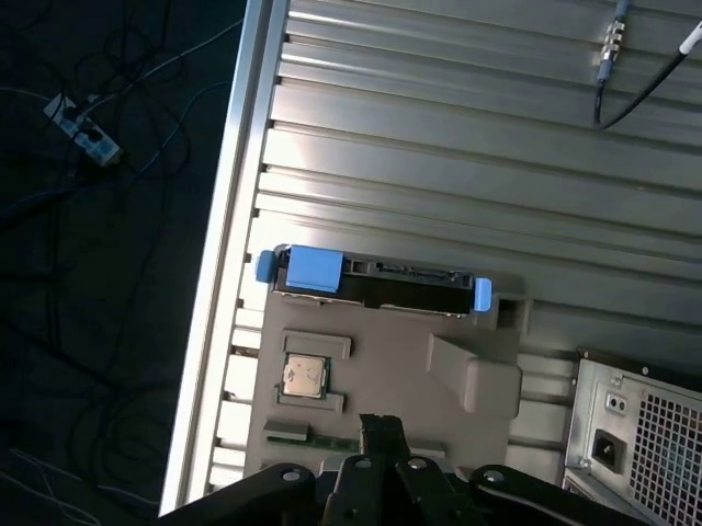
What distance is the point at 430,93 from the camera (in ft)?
1.25

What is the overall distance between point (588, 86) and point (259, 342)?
369 mm

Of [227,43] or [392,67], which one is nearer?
[392,67]

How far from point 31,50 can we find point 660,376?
1.54m

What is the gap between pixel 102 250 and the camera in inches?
45.66

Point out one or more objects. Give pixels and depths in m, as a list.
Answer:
- ribbed metal table (461, 144): 0.380 m
- processor chip (305, 376): 0.354 m
- disk (378, 287): 0.219 m
- grey fixture plate (406, 378): 0.365 m

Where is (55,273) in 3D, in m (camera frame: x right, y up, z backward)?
(-0.793, -0.012, -1.151)

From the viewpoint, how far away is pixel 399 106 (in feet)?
1.25

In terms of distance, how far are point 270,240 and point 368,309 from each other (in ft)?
0.34

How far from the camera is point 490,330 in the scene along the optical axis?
1.210ft

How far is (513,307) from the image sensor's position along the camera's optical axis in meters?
0.35

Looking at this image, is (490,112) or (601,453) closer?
(601,453)

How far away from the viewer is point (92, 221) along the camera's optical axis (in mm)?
1162

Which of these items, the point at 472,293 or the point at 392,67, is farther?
the point at 392,67

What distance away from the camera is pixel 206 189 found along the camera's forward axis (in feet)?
3.87

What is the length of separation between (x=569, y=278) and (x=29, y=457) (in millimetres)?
1403

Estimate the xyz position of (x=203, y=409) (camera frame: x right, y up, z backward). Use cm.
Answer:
(-12.6, -12.0, -36.8)

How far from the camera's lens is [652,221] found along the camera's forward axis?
0.38 m
